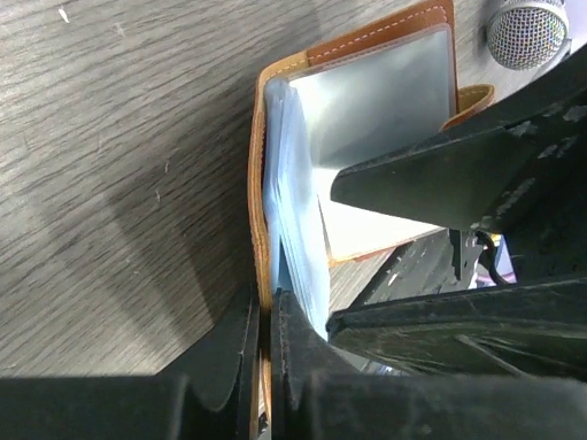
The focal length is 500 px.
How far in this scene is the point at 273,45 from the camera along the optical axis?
18.3 centimetres

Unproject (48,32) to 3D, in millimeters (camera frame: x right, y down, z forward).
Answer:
(-58, -44, 116)

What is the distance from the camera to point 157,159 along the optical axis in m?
0.15

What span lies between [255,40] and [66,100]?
0.08 m

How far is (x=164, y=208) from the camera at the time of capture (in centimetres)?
15.3

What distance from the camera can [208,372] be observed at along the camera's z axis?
3.19 inches

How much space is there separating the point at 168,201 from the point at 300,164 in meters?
0.04

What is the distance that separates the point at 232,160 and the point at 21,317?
0.280 feet

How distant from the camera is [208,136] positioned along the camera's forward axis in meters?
0.16

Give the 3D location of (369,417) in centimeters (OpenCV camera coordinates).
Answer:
(0.5, 1.4, 3.4)

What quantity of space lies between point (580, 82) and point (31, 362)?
0.584 feet

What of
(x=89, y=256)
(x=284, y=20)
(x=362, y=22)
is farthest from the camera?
(x=362, y=22)

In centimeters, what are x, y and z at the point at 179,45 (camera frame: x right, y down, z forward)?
(-3.4, -5.2, 14.8)

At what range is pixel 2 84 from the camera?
0.11m

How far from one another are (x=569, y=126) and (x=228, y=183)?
0.11m

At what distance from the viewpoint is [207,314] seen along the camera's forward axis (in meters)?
0.18

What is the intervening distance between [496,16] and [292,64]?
24.7cm

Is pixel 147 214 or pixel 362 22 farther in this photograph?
pixel 362 22

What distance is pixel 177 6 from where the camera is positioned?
14.5cm

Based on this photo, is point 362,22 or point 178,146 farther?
point 362,22

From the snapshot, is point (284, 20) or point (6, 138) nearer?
point (6, 138)

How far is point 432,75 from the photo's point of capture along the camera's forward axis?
189 millimetres

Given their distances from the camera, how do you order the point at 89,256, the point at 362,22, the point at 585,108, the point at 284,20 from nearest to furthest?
the point at 89,256 → the point at 585,108 → the point at 284,20 → the point at 362,22
